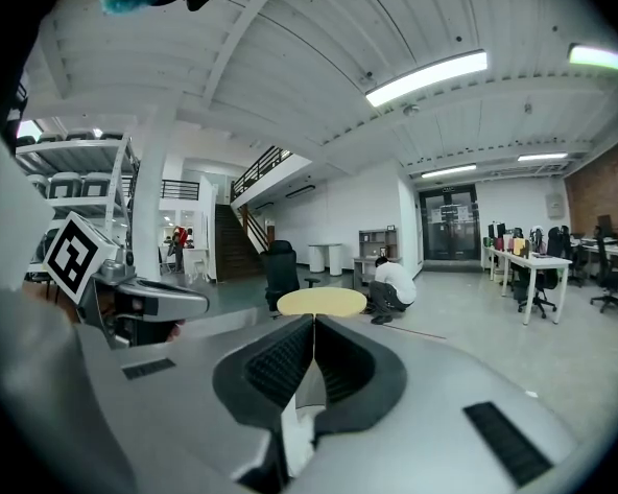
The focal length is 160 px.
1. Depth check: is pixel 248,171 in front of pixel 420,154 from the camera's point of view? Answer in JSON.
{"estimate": false}
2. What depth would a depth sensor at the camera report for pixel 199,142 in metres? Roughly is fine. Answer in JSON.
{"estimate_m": 5.5}
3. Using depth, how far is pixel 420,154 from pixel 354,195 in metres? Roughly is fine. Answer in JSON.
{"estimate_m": 1.8}
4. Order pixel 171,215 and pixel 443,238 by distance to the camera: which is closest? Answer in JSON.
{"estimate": "pixel 443,238"}
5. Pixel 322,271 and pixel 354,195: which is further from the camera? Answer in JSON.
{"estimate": "pixel 322,271"}
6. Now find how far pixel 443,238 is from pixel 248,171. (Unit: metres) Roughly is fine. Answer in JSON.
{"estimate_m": 7.4}
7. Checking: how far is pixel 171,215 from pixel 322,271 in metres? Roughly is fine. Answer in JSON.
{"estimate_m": 6.5}
